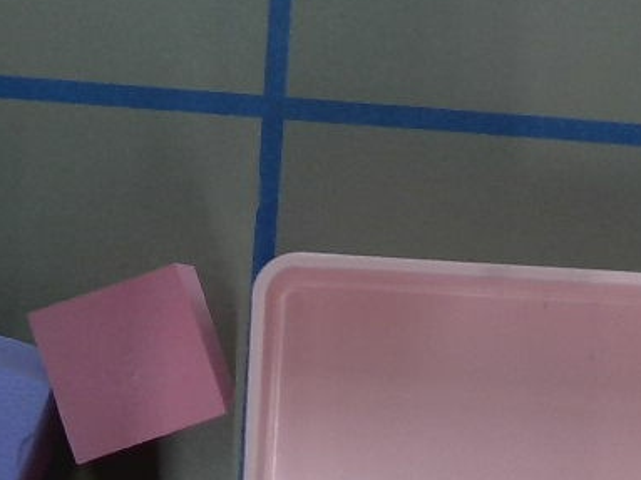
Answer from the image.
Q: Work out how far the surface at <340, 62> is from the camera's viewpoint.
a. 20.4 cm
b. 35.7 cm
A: b.
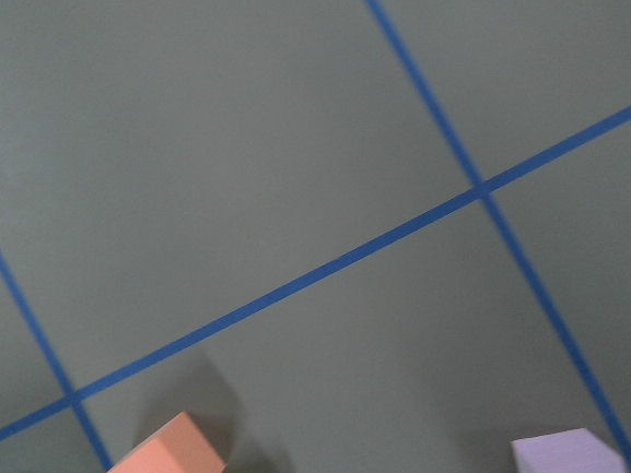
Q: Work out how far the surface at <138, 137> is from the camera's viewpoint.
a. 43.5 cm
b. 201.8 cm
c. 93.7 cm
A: a.
